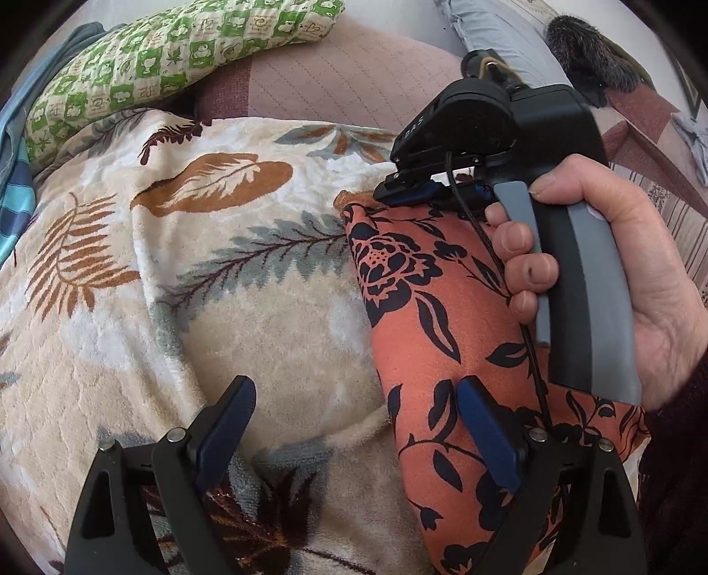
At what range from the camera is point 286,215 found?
0.696 feet

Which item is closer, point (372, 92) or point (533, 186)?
point (533, 186)

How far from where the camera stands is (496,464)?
70mm

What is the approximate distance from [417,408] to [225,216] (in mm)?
198

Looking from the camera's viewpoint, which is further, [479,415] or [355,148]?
[355,148]

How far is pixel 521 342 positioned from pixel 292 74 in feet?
1.438

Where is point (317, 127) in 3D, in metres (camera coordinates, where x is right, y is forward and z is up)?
(-0.046, 0.295, 0.229)

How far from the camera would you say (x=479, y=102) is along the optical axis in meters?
0.085

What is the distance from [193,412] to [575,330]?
0.547ft

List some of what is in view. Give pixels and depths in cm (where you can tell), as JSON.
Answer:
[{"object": "cream leaf-print blanket", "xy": [248, 309], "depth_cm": 15.7}, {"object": "green checked pillow", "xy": [176, 58]}, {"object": "grey-blue pillow", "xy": [491, 22]}, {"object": "pink quilted cushion", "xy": [354, 74], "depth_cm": 30.9}]

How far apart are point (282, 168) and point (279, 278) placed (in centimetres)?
14.7

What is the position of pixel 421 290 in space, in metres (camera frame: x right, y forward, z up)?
(0.035, 0.135, 0.007)

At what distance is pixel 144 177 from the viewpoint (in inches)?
7.30

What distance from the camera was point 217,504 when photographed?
0.287 ft

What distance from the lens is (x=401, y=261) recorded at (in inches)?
5.84

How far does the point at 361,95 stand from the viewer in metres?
0.334

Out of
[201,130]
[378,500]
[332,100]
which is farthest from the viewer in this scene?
[332,100]

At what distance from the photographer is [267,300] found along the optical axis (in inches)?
6.46
